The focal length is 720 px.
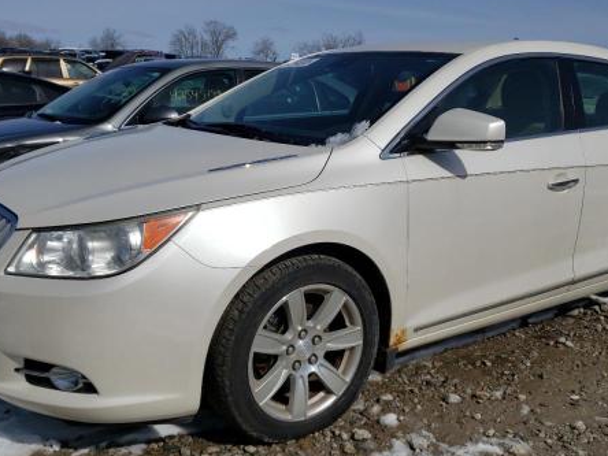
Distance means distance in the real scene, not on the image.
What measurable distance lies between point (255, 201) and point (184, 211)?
254mm

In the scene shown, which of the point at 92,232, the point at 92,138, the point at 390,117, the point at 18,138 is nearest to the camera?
the point at 92,232

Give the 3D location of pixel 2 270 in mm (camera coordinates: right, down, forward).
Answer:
(-1037, 147, 2506)

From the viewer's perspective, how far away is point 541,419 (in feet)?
10.0

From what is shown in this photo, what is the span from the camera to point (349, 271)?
2796 millimetres

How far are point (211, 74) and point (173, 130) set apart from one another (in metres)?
2.73

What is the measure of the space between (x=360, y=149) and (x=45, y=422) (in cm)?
170

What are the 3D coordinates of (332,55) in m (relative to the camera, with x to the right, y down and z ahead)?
(0.16, -0.95, 3.96)

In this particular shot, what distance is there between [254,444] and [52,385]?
2.61ft

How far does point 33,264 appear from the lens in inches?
97.5

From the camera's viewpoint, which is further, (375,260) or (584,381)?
(584,381)

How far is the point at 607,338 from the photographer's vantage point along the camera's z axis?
13.1 ft

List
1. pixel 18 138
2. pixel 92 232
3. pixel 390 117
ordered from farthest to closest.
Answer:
pixel 18 138 → pixel 390 117 → pixel 92 232

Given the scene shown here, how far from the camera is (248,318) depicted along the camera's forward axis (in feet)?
8.32

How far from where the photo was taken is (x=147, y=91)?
5652 mm

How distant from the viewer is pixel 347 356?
2.93 m

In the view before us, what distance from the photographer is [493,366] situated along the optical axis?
3573 mm

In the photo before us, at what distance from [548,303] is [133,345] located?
7.10 ft

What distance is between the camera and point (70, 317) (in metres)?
2.38

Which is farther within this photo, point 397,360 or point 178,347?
point 397,360

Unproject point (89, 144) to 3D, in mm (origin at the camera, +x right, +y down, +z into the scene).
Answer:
(-991, -386, 3375)

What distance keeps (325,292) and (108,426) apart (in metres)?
1.04

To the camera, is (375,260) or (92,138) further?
(92,138)
